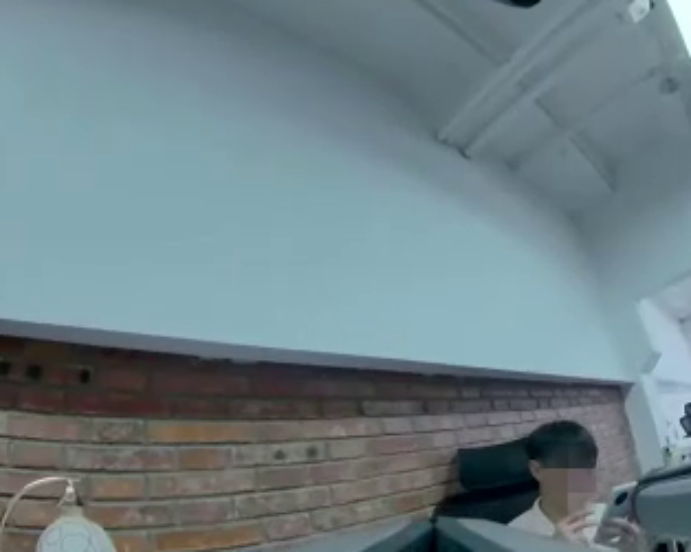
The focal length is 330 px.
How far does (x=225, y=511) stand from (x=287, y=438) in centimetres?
22.8

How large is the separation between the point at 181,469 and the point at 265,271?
0.499 meters

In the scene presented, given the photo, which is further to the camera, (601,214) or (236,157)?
(601,214)

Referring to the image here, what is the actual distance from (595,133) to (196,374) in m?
3.012

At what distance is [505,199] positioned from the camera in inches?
76.33

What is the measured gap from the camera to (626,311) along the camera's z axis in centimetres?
207.9

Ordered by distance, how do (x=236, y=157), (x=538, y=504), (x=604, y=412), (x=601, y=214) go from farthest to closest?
1. (x=601, y=214)
2. (x=604, y=412)
3. (x=236, y=157)
4. (x=538, y=504)

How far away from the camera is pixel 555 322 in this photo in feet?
5.009

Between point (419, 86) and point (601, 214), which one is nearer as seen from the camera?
point (419, 86)

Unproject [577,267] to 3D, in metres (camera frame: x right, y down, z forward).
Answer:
(1.721, -0.148, 2.148)

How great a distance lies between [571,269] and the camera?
204.6cm

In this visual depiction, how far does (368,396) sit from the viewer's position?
3.126 feet

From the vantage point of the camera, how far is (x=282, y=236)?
0.950 meters

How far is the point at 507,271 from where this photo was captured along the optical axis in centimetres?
149.4

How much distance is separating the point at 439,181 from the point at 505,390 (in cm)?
102.9

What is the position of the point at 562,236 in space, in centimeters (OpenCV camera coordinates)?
(163.1, -38.5, 225.6)

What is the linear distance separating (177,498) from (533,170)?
2825 mm

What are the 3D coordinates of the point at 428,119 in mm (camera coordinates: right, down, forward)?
(434, -919, 1884)

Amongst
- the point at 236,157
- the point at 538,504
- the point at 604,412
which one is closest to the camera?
the point at 538,504

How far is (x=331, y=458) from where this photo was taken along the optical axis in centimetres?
80.1

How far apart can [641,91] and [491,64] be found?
1.228 m

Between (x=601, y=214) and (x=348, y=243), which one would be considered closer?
(x=348, y=243)

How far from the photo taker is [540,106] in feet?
6.260
